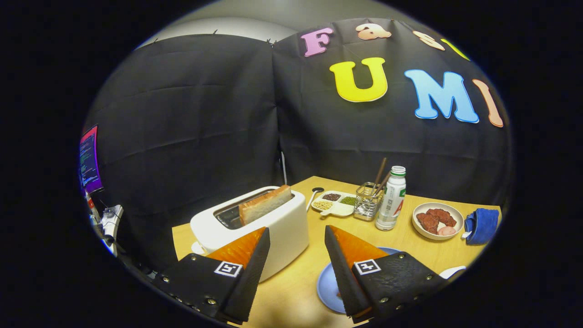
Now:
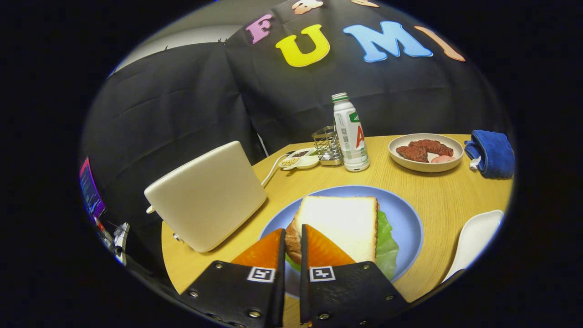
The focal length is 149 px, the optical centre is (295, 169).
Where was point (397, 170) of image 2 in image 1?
[413, 234]
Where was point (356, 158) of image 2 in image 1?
[388, 222]
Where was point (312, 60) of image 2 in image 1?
[365, 98]
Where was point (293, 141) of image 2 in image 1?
[319, 174]
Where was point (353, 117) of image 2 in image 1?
[402, 193]
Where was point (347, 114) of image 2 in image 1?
[399, 189]
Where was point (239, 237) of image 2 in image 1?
[283, 279]
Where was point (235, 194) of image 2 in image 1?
[290, 246]
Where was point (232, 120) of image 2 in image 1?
[262, 133]
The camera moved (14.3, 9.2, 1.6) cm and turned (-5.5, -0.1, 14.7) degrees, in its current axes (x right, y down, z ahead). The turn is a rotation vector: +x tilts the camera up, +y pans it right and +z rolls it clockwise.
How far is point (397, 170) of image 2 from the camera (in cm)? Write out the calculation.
In image 1: (413, 234)
Lens distortion: too large to triangulate
Estimated depth: about 26.8 cm
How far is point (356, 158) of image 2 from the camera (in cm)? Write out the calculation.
In image 1: (388, 222)
Lens distortion: too large to triangulate
Estimated depth: about 31.7 cm
